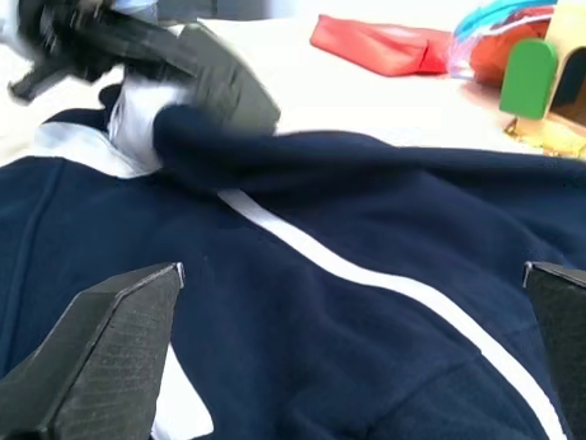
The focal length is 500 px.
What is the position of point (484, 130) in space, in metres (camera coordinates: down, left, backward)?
(-0.090, -0.192, -0.500)

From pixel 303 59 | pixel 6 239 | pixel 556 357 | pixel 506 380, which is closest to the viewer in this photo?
pixel 556 357

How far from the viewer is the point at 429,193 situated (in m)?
0.266

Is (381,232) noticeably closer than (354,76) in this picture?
Yes

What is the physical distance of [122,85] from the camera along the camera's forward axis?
28.1 cm

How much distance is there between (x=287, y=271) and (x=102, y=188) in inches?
4.78

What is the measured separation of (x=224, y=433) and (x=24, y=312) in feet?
0.324

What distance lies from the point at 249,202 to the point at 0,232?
118mm

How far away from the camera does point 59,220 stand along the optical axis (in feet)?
0.799

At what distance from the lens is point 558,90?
0.466m

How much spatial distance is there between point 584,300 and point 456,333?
0.357 feet

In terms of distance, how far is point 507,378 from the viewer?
16.8cm

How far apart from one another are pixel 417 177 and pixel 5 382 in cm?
23.9

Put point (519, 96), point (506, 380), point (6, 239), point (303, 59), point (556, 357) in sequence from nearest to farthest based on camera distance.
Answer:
point (556, 357) → point (506, 380) → point (6, 239) → point (519, 96) → point (303, 59)

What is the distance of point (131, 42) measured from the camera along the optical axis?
265 millimetres

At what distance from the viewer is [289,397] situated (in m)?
0.155

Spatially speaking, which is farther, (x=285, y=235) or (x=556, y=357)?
(x=285, y=235)

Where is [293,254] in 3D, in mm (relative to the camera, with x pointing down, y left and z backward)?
(16, 0, -232)

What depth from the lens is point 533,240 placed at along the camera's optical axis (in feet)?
0.809

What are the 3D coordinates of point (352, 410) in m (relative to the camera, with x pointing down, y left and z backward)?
(0.055, -0.017, -0.143)

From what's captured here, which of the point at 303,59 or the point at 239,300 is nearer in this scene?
the point at 239,300

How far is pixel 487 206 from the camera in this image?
26.5cm

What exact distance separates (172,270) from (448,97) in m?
0.536
